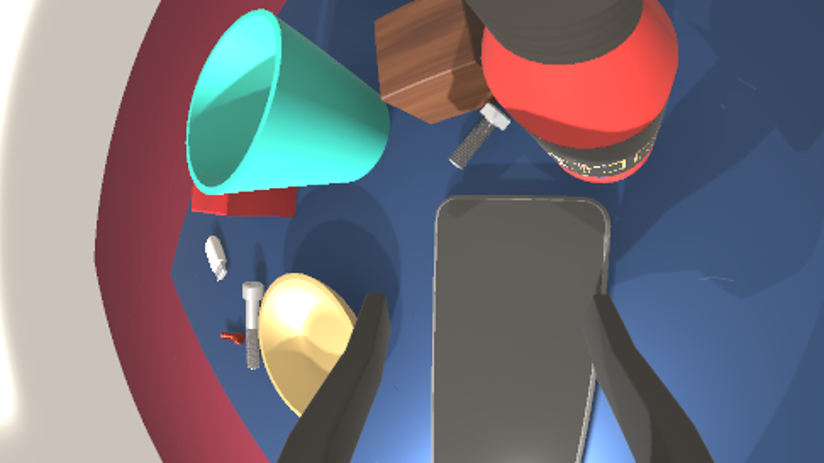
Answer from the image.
The straight-line distance between the gripper tips and the bottle seen at 572,31 is 95 mm.
Measured from the fingertips, the bolt seen at 477,136 is 75 mm away.
From the end effector fingertips to the bowl seen at 302,336 it is 141 mm.
Among the phone seen at 514,346 and the bolt seen at 253,306, the end effector's fingertips are closer to the phone.
The gap between the jaw tips and the block seen at 433,56 is about 94 mm.
Weighing the spot at pixel 517,233 against the cup seen at 297,121, the one closer to the hand is the spot at pixel 517,233.
For the fingertips to be even with the spot at pixel 762,216, the arm must advance 11 mm.
